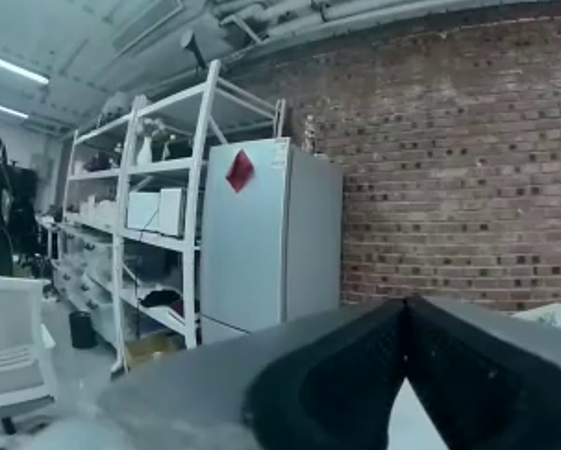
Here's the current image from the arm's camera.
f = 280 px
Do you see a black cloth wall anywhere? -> no
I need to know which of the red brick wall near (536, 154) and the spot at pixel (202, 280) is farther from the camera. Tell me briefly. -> The spot at pixel (202, 280), it's more distant.
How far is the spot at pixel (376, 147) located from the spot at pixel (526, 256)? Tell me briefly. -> ~38.8 in
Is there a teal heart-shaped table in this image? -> no
